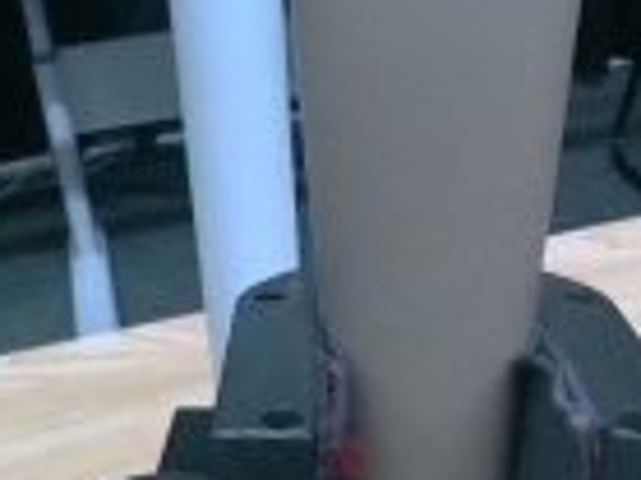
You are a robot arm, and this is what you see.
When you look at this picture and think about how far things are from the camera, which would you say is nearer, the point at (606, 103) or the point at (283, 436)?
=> The nearer one is the point at (283, 436).
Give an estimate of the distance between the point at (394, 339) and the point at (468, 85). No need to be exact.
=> ~2 centimeters
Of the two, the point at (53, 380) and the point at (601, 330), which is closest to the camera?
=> The point at (601, 330) is closer to the camera.
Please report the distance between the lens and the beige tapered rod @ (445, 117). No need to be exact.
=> Around 8 centimeters.
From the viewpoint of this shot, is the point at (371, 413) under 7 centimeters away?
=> no
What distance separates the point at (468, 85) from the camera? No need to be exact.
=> It's about 7 centimeters away.
